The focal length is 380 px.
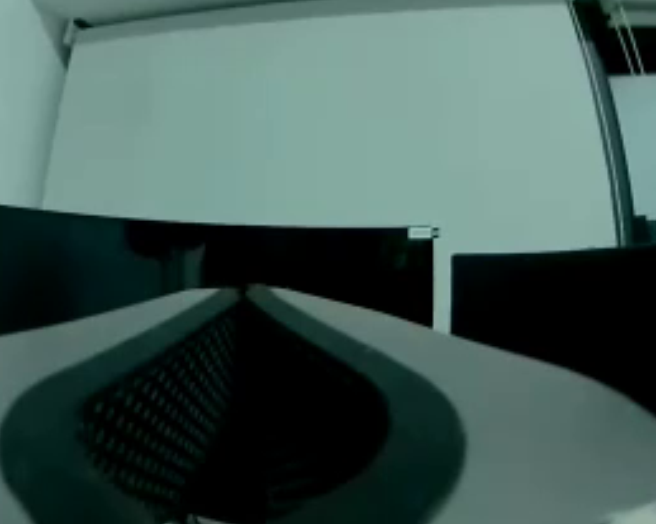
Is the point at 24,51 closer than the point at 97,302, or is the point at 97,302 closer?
the point at 97,302

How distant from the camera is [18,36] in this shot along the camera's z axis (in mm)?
619

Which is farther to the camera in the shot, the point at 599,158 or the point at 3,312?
the point at 599,158

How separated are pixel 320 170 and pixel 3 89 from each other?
2.523ft

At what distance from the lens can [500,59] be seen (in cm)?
70.3

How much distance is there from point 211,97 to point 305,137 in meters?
0.230

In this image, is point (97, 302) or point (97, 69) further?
point (97, 69)

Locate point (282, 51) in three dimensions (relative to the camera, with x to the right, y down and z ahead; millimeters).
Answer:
(-87, -441, 726)

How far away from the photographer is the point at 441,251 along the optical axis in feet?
2.405

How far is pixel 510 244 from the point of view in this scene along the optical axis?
2.378 feet

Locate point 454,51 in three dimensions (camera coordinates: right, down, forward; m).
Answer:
(0.281, -0.409, 0.707)

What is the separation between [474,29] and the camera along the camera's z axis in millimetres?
700

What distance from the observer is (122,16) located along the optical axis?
74.3 centimetres

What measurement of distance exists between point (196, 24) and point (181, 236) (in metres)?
0.629

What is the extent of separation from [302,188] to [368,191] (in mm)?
126

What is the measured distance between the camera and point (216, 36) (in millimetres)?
731

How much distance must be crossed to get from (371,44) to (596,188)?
21.38 inches

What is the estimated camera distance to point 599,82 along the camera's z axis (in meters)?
0.728

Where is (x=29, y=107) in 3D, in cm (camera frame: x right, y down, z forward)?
(-75.0, -33.5, 72.2)

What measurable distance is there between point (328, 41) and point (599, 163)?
2.016ft

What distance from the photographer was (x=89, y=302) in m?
0.430
